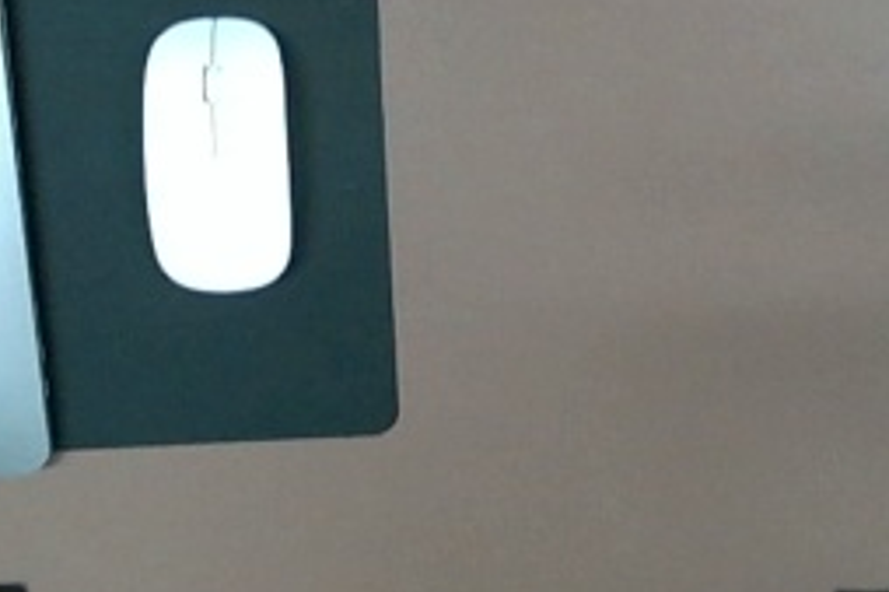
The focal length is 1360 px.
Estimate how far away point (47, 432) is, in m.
0.569
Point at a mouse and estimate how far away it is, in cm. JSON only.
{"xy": [218, 155], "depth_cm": 56.3}
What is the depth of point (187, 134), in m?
0.561
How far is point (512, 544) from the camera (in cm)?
59.3
